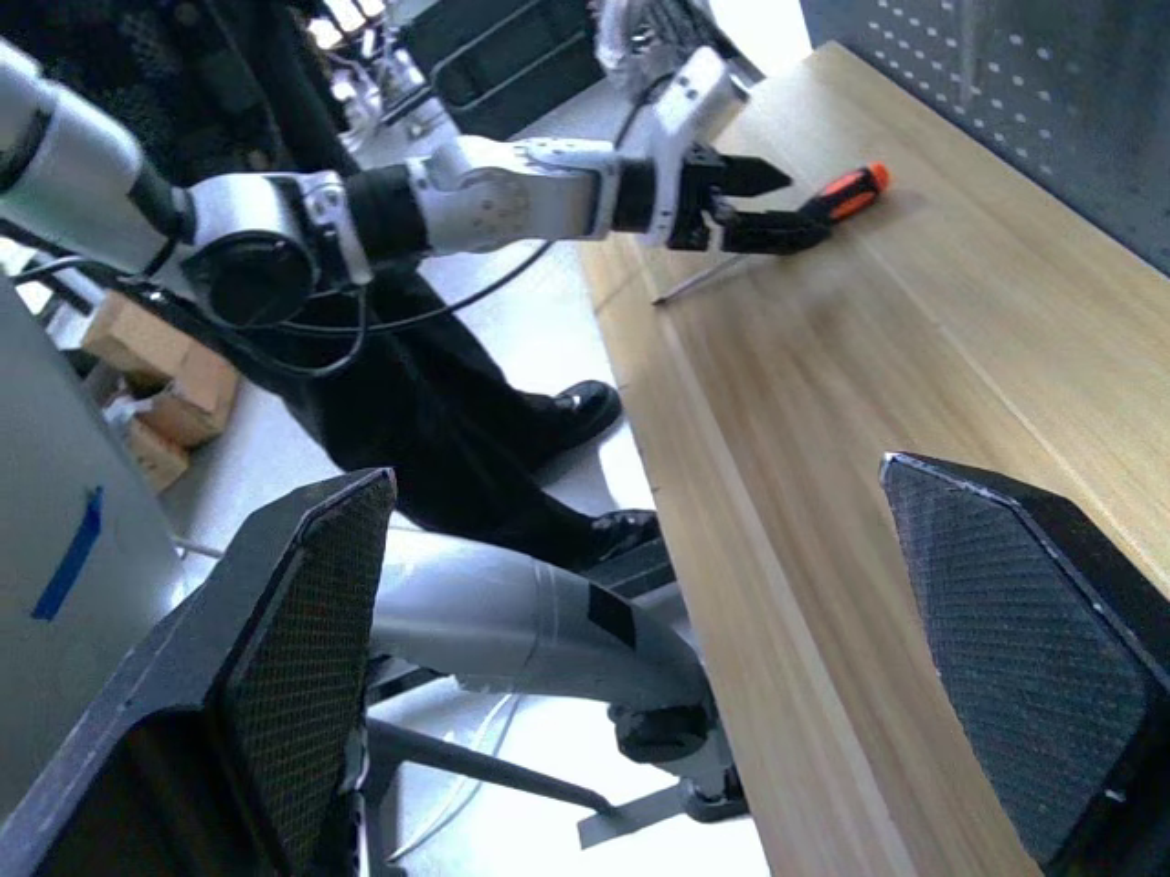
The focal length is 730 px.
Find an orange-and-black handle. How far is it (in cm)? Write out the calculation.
Location: (850, 192)
Endpoints: (811, 217), (887, 171)
Size in the image = √((887 − 811)² + (217 − 171)²) = 89 px
Real size ≈ 6.0 cm
Distance from the camera = focal length × real size ÷ size in the image = 730 × 6.0 ÷ 89 = 49.2 cm
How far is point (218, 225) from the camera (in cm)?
38.2
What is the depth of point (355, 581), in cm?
8.6
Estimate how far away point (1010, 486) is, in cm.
8.0
